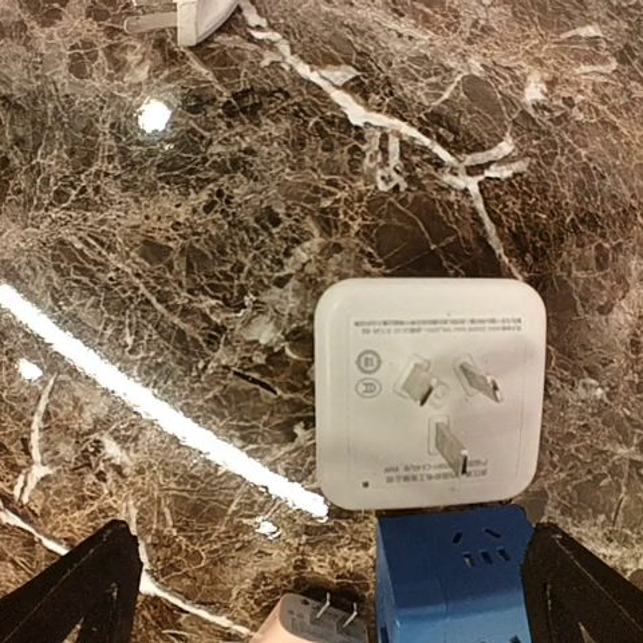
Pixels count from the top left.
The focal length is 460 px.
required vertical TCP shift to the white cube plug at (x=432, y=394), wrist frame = 2.8 centimetres up
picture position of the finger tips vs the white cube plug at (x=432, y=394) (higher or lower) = Lower
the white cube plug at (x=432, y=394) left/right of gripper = Right
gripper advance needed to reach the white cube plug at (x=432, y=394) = 2.4 centimetres
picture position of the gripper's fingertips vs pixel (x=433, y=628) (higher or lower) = Higher
